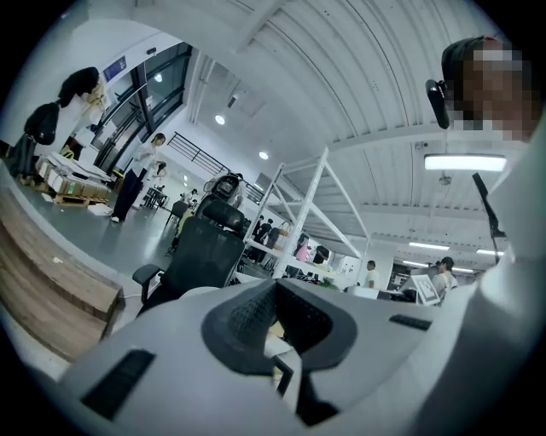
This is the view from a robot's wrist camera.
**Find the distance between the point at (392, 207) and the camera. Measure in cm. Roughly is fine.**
Depth: 228 centimeters.

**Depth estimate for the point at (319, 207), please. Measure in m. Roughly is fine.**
1.80 meters, roughly.

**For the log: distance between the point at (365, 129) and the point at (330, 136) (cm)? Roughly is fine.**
approx 53 centimeters

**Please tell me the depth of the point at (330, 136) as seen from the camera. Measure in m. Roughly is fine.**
1.68 meters from the camera.

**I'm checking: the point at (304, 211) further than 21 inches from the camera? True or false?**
true

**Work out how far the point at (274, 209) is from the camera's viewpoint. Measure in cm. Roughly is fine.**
The camera is 135 centimeters from the point at (274, 209).

